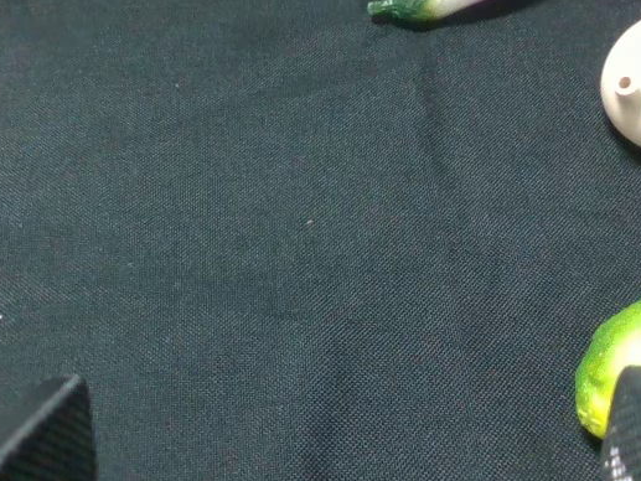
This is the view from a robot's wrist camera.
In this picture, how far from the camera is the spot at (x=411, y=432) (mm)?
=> roughly 360 mm
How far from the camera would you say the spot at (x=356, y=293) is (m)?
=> roughly 0.398 m
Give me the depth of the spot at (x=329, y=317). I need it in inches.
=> roughly 15.4 in
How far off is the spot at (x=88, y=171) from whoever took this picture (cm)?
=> roughly 44.1 cm
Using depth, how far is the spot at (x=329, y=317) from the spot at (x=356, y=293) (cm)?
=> roughly 2.0 cm
